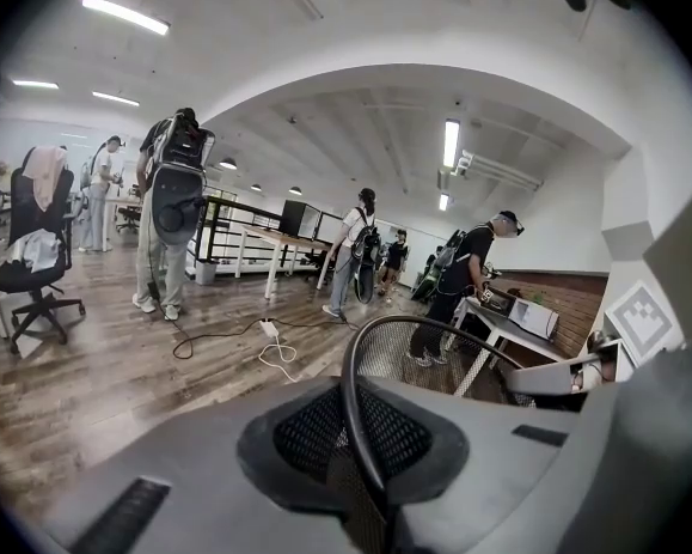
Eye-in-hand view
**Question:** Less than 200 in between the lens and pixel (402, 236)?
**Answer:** Yes.

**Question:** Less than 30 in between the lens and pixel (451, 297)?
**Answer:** No.

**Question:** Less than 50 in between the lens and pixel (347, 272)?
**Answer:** No.

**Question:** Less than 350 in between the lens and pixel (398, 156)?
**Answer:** Yes.

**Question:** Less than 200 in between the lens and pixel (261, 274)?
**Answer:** Yes.

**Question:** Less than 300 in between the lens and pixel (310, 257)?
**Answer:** Yes.

